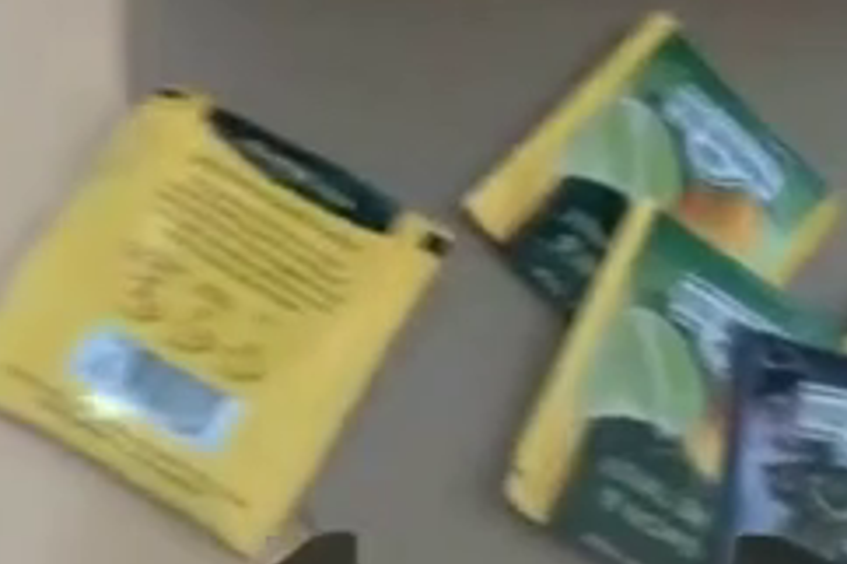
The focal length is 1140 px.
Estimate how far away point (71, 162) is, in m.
0.221
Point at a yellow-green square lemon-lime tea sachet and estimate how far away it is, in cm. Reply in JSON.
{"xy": [652, 138], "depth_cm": 25.9}
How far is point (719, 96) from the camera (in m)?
0.268
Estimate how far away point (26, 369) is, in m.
0.204
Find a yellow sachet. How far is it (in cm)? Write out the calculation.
Position in the image: (176, 345)
Endpoints: (106, 466), (296, 147)
Span in pixels = sqrt((296 - 106)**2 + (466 - 147)**2) = 371 px
True span ~ 7.4 cm
Depth = focal length * true span / span in pixels = 1140 * 7.4 / 371 = 22.7 cm
